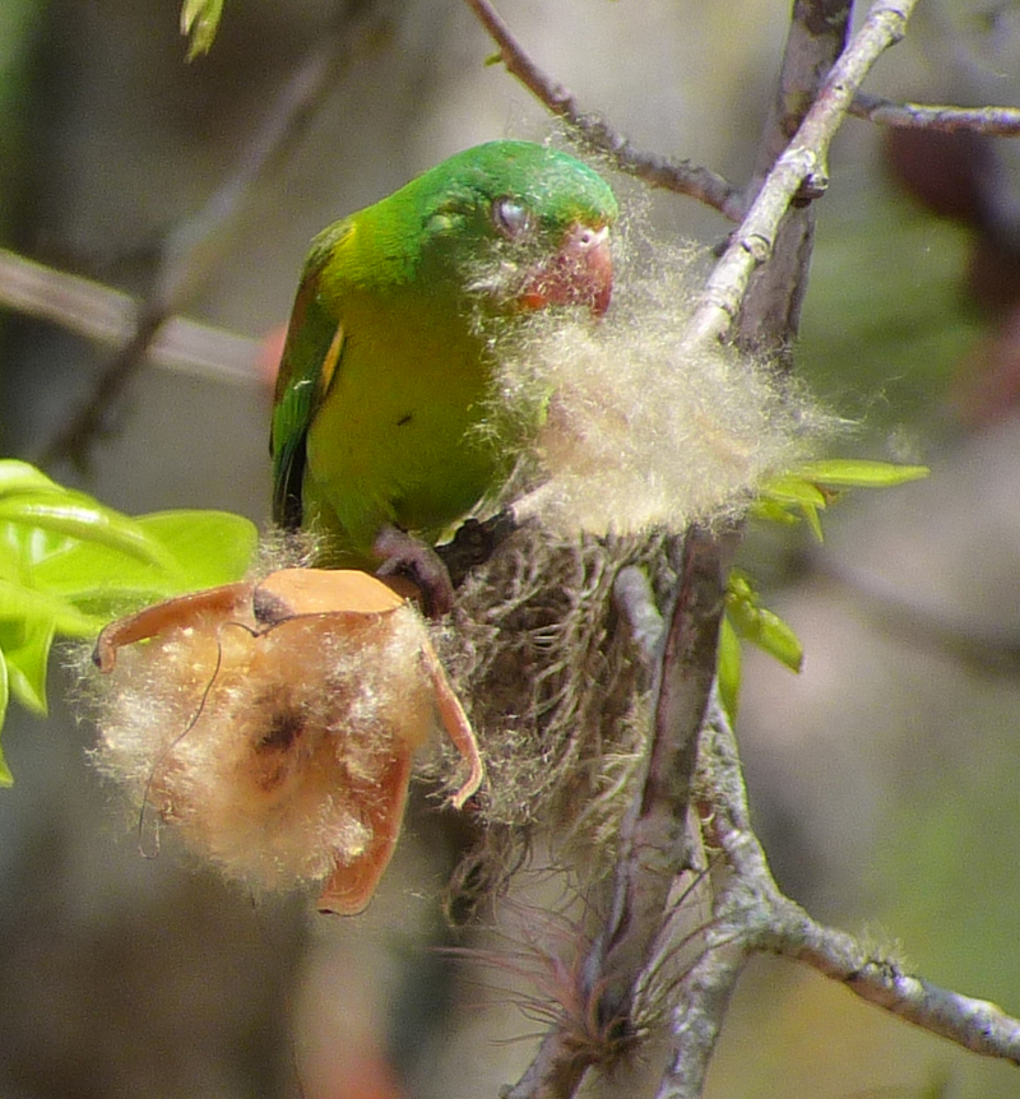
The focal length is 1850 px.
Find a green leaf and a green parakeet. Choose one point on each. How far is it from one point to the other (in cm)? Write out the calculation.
Green leaf: at (144, 583), depth: about 51.0 cm
Green parakeet: at (423, 341), depth: about 55.4 cm
Offset across the image: about 10.4 cm
Depth offset = 55.4 - 51.0 = 4.4 cm
Total distance = sqrt(offset across the image^2 + depth offset^2) = sqrt(10.4^2 + 4.4^2) = 11.3 cm
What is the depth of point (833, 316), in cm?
80.8
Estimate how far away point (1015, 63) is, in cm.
74.6
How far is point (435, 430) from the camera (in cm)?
55.6
